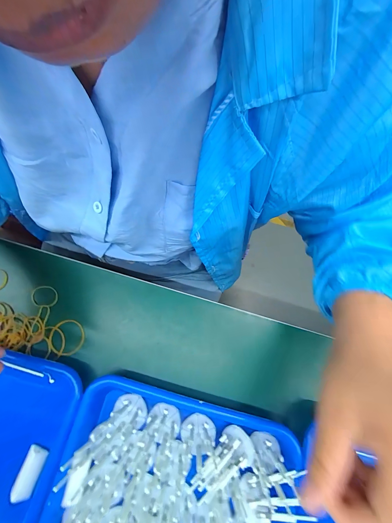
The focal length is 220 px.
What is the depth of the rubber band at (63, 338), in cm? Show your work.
Opposite edges: (66, 319), (66, 356)
Real span ≈ 4.9 cm
Span in the image = 356 - 319 = 37 px
Depth = focal length · real span / span in the image = 220 · 4.9 / 37 = 29.1 cm
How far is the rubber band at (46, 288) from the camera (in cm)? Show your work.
Opposite edges: (31, 297), (58, 297)
Real span ≈ 3.6 cm
Span in the image = 58 - 31 = 27 px
Depth = focal length · real span / span in the image = 220 · 3.6 / 27 = 29.3 cm
